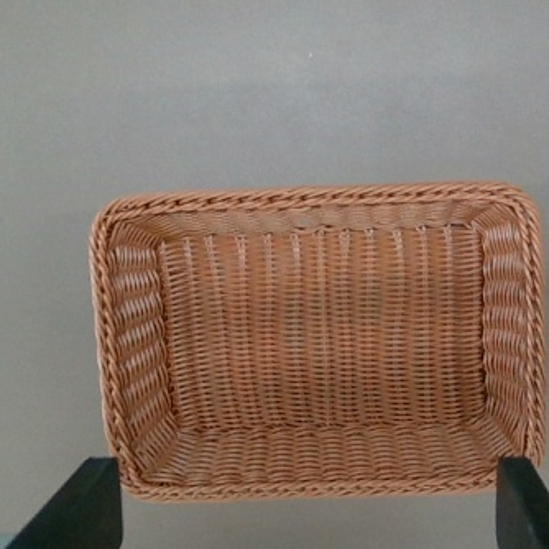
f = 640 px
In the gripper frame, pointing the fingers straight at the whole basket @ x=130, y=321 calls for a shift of 165 millimetres to the left and 40 millimetres down.
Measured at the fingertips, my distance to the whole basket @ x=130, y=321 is 379 millimetres.
